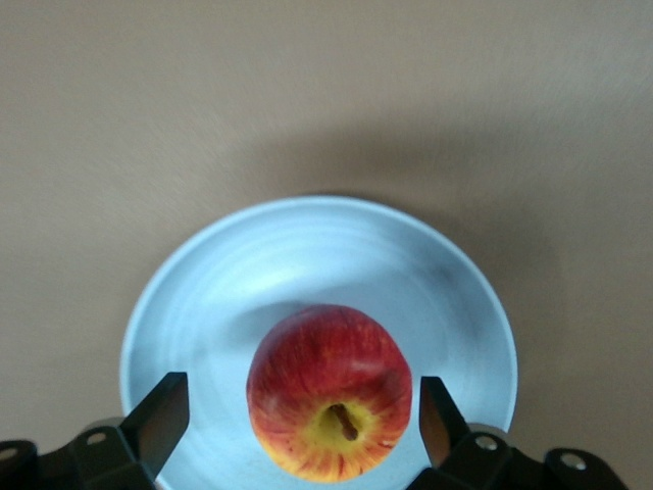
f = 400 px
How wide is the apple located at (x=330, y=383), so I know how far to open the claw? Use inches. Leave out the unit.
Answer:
3
